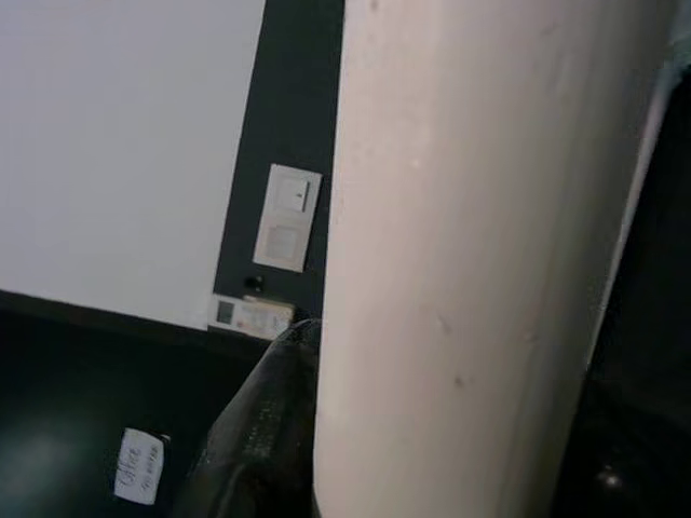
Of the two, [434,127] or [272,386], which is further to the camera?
[272,386]

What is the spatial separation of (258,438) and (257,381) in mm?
12

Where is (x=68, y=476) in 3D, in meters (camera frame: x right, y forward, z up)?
(-0.527, 0.810, -0.407)

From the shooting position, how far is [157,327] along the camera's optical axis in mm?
731

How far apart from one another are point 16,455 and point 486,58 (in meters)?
1.061

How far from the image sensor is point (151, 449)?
0.775 m

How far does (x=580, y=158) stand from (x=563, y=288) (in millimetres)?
15

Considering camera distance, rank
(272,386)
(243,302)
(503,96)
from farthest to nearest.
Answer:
(243,302)
(272,386)
(503,96)

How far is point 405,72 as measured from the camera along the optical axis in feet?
0.151

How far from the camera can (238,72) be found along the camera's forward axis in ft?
2.217

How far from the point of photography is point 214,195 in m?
0.700

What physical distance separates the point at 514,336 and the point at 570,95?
2.6 cm

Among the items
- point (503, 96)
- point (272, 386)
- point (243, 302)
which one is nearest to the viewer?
point (503, 96)

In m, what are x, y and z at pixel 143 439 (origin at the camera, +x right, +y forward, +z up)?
(-0.369, 0.772, -0.323)

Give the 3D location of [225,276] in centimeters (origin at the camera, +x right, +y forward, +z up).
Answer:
(-20.6, 71.8, -3.0)

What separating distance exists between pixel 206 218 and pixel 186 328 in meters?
0.188

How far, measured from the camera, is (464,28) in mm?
43

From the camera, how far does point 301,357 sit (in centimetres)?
7.3

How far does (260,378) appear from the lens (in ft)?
0.229

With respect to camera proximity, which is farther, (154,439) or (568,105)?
(154,439)

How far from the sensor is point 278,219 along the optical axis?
704mm

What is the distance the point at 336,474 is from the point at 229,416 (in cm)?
1.8

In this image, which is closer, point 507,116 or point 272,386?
point 507,116
